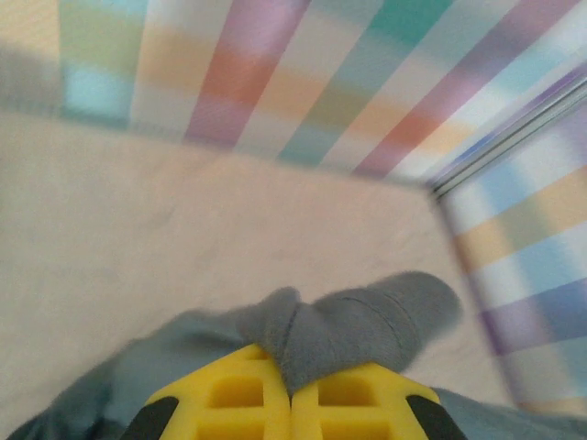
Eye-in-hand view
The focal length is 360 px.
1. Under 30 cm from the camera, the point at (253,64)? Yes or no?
No.
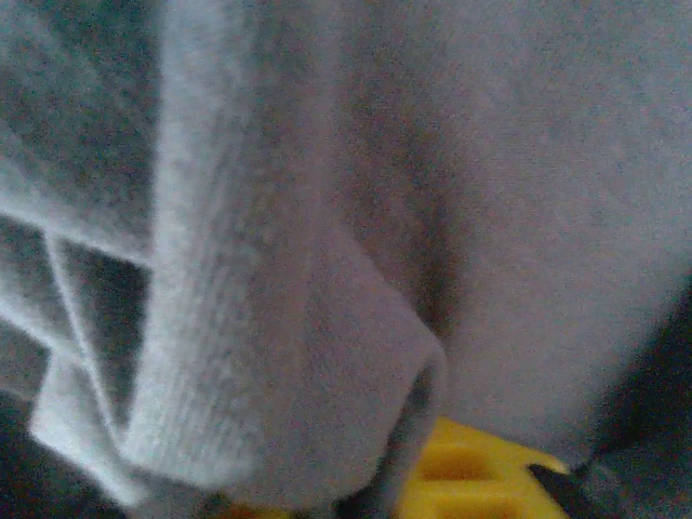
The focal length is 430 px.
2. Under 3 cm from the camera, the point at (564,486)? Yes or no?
No.
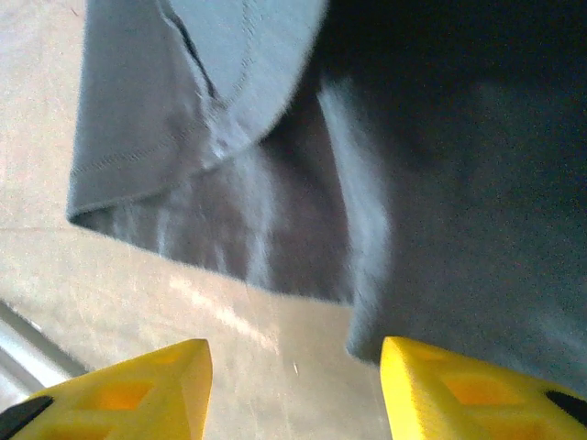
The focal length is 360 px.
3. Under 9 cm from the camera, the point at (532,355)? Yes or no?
No.
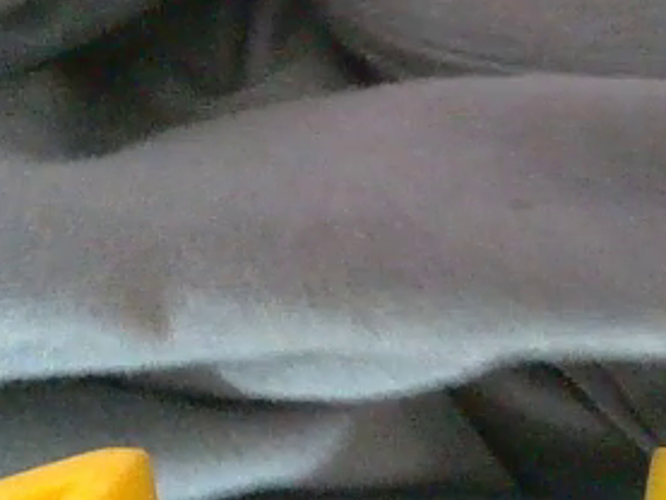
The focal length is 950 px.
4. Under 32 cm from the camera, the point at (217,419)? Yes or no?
Yes.
